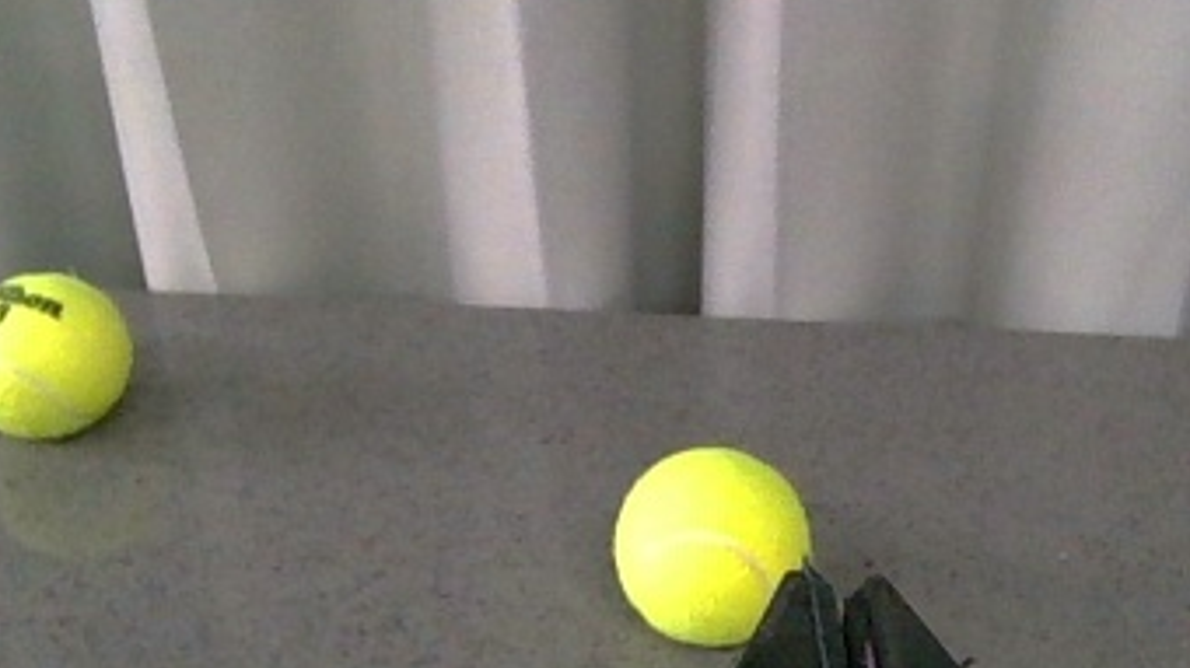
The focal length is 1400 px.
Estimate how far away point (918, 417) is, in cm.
62.1
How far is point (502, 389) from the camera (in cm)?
63.8
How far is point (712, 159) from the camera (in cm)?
66.2
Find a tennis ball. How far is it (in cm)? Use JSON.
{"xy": [708, 536], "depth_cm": 46.0}
